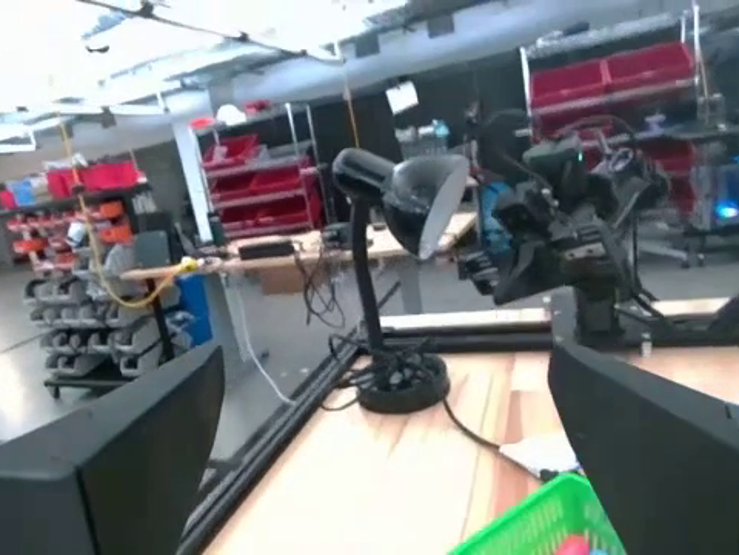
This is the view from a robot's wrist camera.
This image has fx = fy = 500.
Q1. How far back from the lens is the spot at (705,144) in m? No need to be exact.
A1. 3.8

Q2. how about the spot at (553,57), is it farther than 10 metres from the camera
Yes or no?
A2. no

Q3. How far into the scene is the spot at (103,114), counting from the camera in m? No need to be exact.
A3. 5.2

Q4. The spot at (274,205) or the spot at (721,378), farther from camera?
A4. spot at (274,205)

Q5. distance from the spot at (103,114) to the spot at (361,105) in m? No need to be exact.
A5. 2.8

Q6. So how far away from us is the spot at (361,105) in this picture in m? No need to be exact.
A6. 5.3

